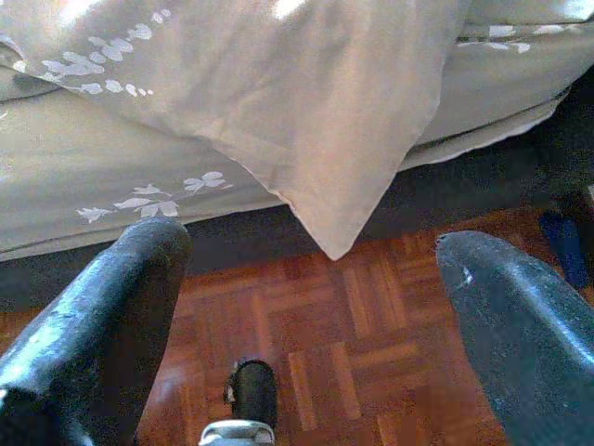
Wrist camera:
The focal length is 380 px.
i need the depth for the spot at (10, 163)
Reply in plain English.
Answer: That's 289 millimeters.
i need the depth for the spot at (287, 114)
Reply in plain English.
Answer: That's 249 millimeters.
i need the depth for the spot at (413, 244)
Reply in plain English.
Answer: That's 725 millimeters.
